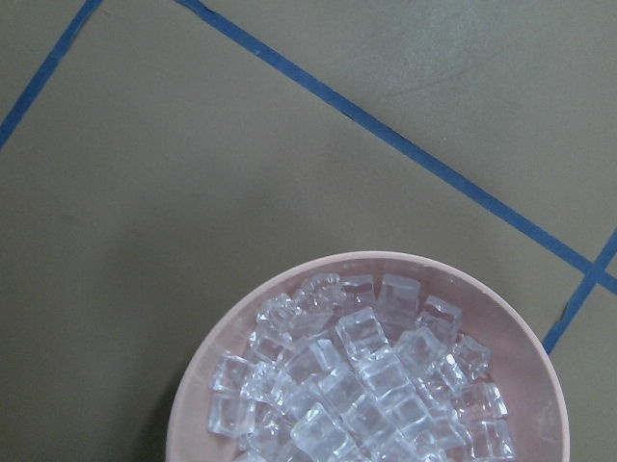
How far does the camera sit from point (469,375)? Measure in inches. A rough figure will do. 11 inches
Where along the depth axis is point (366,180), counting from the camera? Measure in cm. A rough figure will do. 32 centimeters
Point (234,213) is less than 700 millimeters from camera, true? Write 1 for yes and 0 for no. 1
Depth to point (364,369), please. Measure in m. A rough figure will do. 0.26 meters
